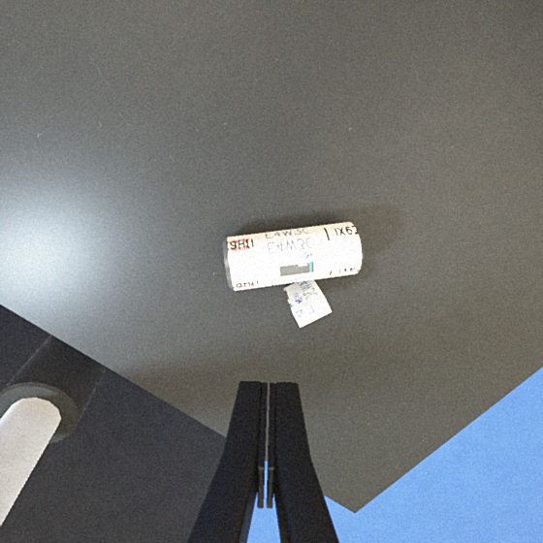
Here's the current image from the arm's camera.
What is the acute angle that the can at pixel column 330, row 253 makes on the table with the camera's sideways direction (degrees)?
Around 5°.

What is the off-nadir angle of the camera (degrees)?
Around 23°.

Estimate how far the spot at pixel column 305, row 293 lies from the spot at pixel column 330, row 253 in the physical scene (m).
Around 0.05 m.

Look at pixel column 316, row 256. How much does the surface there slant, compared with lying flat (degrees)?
Around 12°.

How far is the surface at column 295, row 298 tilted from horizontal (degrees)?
Around 90°.

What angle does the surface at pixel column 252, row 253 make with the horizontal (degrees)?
Around 36°.

